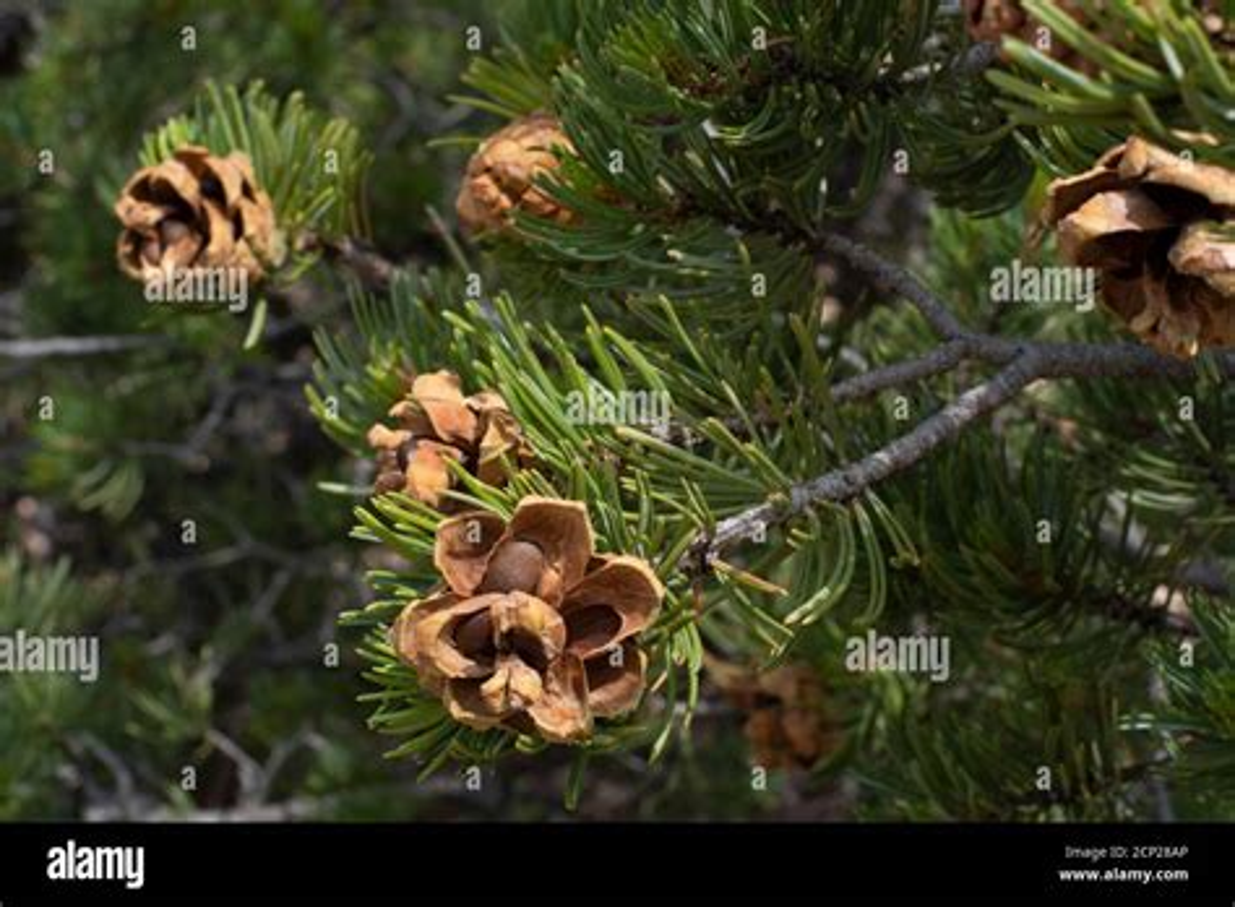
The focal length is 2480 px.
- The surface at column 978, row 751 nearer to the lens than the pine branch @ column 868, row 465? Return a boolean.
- False
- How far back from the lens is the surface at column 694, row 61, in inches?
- 17.9 inches.
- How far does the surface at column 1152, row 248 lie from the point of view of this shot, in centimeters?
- 41.4 centimeters.
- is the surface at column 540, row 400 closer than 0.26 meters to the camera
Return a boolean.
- False
